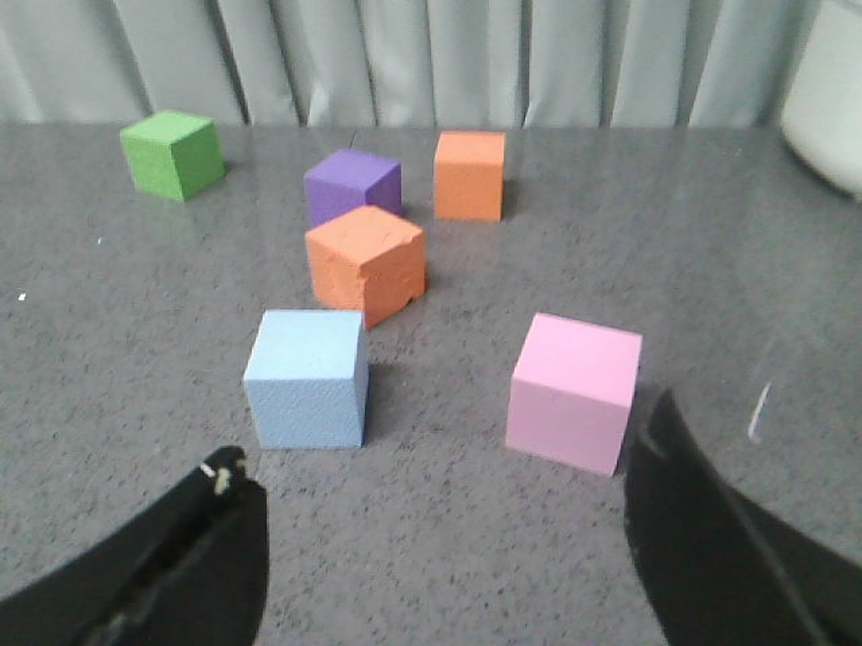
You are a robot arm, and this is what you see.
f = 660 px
To center the gripper on the pink block, go left or right? Format: JSON
Answer: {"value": "right"}
Teleop check — nudging the hand 29 cm forward, would it still be short of the pink block? Format: JSON
Answer: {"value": false}
